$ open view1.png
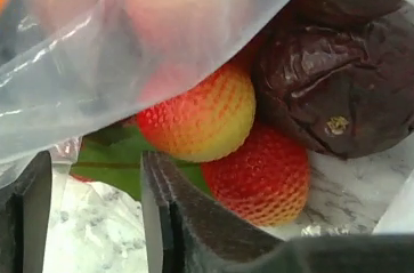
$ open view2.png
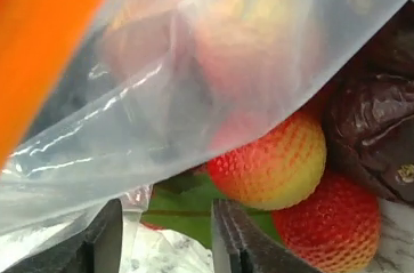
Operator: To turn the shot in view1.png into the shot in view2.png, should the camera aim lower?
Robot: No
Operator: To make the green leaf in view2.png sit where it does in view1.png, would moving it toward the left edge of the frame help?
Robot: Yes
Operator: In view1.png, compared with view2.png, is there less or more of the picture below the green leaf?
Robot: More
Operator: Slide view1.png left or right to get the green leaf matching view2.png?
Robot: Right
